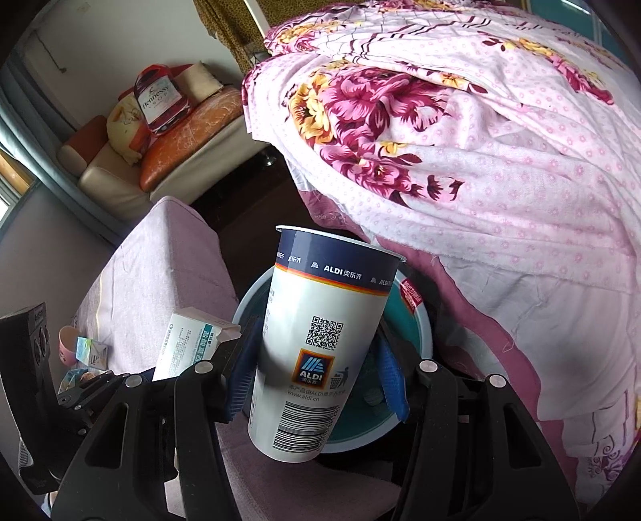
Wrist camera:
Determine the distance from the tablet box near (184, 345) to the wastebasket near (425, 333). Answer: 21.2 cm
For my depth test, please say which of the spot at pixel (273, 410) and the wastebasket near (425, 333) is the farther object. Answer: My answer is the wastebasket near (425, 333).
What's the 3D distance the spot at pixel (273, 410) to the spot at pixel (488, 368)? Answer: ~30.2 cm
